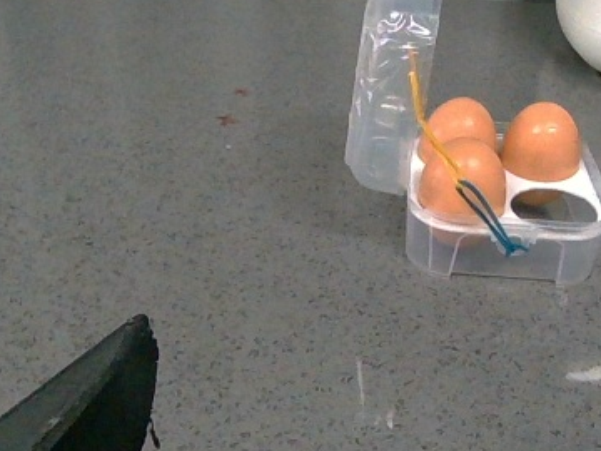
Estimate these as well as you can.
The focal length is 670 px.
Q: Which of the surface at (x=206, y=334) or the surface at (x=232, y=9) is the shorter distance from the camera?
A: The surface at (x=206, y=334).
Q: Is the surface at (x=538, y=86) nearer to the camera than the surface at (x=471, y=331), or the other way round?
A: The surface at (x=471, y=331).
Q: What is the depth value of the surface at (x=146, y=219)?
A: Around 14.5 in.
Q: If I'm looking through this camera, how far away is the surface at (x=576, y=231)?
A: Around 11.8 in.
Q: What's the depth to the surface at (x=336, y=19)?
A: Around 26.2 in.
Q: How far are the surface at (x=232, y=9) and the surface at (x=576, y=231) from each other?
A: Around 19.2 in.
